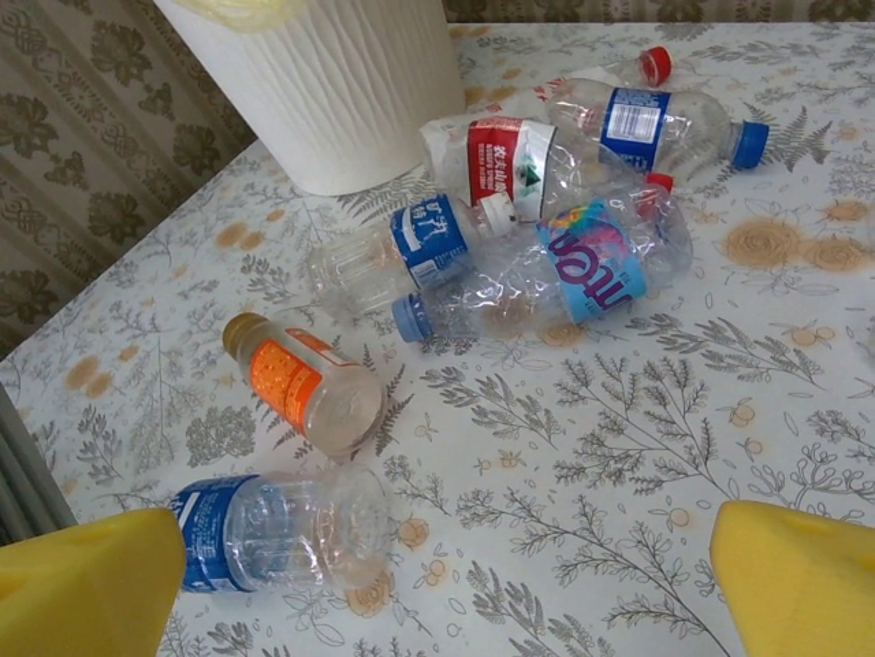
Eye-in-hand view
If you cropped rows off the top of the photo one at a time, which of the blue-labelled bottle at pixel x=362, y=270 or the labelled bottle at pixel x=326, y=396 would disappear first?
the blue-labelled bottle

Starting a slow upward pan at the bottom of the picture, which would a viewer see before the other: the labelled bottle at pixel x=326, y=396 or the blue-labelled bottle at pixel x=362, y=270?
the labelled bottle

